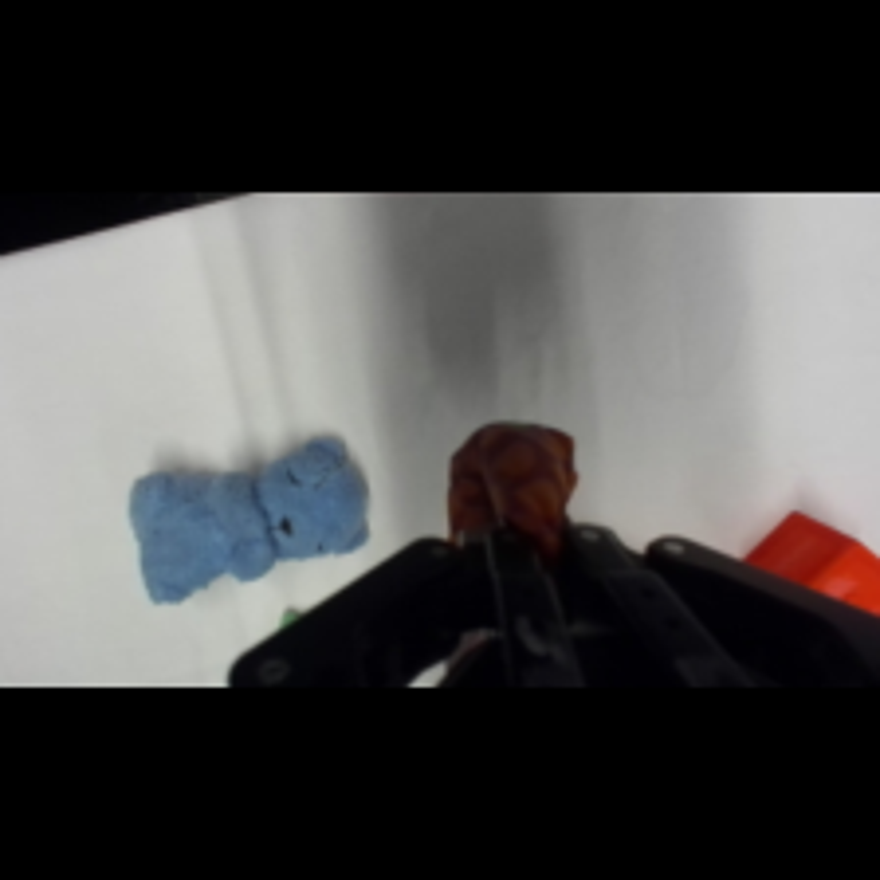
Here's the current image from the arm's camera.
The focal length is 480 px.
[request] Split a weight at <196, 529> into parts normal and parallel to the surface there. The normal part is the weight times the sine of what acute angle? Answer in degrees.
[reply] Approx. 76°
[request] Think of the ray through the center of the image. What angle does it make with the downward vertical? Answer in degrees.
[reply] Approx. 10°
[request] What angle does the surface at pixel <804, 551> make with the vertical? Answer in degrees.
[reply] Approx. 3°
